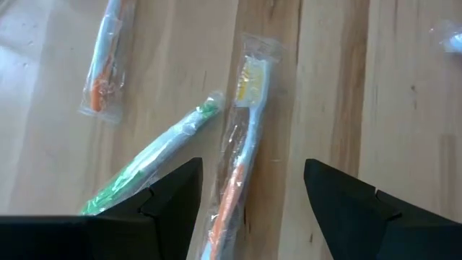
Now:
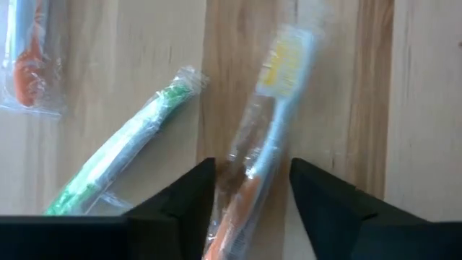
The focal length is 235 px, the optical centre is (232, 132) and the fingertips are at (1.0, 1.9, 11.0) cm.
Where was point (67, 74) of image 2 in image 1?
[126, 90]
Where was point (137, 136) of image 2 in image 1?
[178, 137]
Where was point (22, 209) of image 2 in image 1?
[82, 190]
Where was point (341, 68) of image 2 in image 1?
[327, 99]
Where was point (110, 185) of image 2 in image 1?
[156, 172]
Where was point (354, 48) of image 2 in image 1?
[337, 85]
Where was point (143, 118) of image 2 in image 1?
[183, 125]
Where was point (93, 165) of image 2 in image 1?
[143, 157]
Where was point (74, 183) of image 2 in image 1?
[127, 170]
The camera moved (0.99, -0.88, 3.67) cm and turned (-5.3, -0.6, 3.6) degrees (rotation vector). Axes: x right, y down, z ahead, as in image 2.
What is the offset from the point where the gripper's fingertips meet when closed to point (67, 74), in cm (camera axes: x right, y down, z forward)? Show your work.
Same point in image 1: (126, 90)
Lens distortion: small
With the camera's turn undone = (126, 90) rotated by (5.3, 0.6, -3.6) degrees = (124, 74)
Shift in x = 124 - 67 = 57 px
Pixels from centre = 124 - 232 = -108 px
Depth = (focal length * move right - pixels from centre * move ahead) / shift = (235 * 0.99 - (-108) * 3.67) / 57 = (232.65 - (-396.36)) / 57 = 629.01 / 57 = 11.0 cm
Right of the camera: about -7.9 cm
Down from the camera: about -2.8 cm
Offset = (right, down, depth) - fingertips = (-7.9, -2.8, 11.0) - (1.0, 1.9, 11.0) = (-8.9, -4.7, 0.0) cm
Between the fingers? no
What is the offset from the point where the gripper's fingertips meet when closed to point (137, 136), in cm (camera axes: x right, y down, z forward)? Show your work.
Same point in image 1: (178, 137)
Lens distortion: small
With the camera's turn undone = (178, 137) rotated by (5.3, 0.6, -3.6) degrees = (180, 119)
Shift in x = 180 - 137 = 43 px
Pixels from centre = 180 - 232 = -52 px
Depth = (focal length * move right - pixels from centre * move ahead) / shift = (235 * 0.99 - (-52) * 3.67) / 43 = (232.65 - (-190.84)) / 43 = 423.49 / 43 = 9.8 cm
Right of the camera = (x - centre x) * depth / focal length = (137 - 232) * 9.8 / 235 = -4.0 cm
Down from the camera = (y - centre y) * depth / focal length = (136 - 132) * 9.8 / 235 = 0.2 cm
Offset = (right, down, depth) - fingertips = (-4.0, 0.2, 9.8) - (1.0, 1.9, 11.0) = (-5.0, -1.7, -1.2) cm
Between the fingers? no
